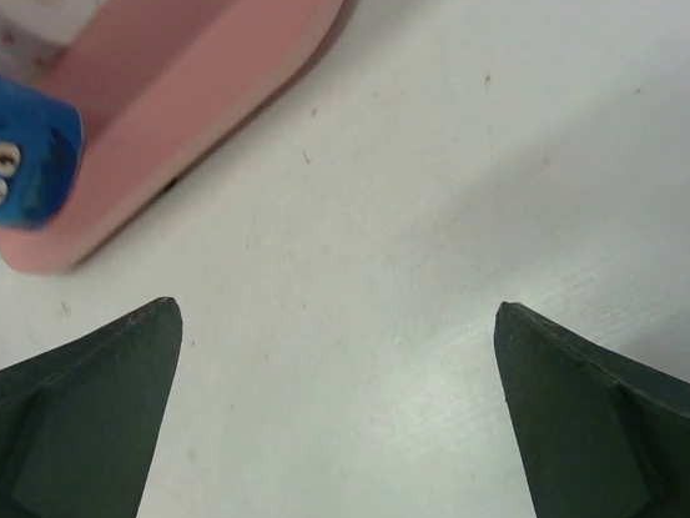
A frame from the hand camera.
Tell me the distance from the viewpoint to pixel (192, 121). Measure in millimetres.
340
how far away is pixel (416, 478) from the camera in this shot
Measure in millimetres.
251
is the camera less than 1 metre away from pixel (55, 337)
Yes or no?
yes
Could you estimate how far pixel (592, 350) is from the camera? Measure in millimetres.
107
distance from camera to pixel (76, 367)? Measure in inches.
3.7
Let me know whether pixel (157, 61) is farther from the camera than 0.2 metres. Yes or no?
yes
